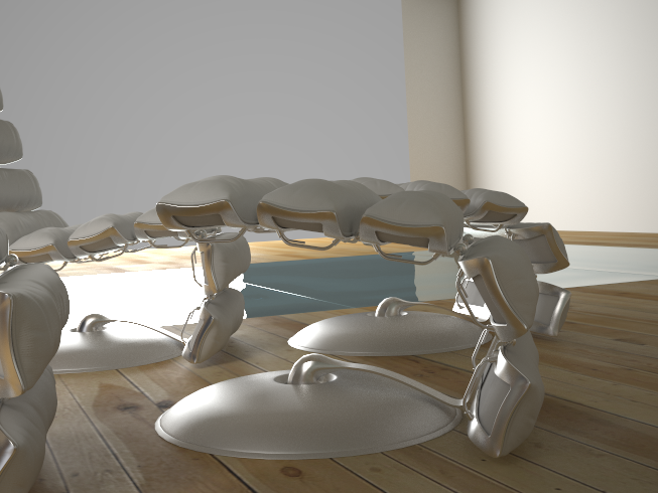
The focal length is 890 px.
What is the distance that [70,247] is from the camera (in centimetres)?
211

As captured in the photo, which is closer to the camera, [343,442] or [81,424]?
[343,442]

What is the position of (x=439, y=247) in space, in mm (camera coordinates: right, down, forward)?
(162, 0, 1334)

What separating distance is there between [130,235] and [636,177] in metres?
5.69

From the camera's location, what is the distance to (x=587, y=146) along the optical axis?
756 cm

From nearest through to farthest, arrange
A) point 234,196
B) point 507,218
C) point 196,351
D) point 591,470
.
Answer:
point 591,470
point 234,196
point 196,351
point 507,218

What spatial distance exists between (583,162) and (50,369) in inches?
263

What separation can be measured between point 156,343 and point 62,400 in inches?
19.5

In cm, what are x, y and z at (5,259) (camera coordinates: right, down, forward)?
(-52, 2, 141)

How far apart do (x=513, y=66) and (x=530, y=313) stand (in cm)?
745

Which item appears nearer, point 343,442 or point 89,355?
point 343,442

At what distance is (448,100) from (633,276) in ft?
18.1

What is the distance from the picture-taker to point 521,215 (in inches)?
90.2

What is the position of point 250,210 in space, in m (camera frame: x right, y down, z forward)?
(-0.13, -0.06, 1.46)

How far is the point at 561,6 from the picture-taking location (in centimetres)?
770

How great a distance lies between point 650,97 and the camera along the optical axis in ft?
22.6

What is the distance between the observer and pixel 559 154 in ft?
25.9

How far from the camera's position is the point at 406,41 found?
8.91 metres

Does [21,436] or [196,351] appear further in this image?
[196,351]

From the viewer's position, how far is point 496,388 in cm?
135

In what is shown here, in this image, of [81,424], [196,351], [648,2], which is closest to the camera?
[81,424]

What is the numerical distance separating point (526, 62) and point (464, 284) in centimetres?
586

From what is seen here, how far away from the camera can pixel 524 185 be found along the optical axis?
8.38m
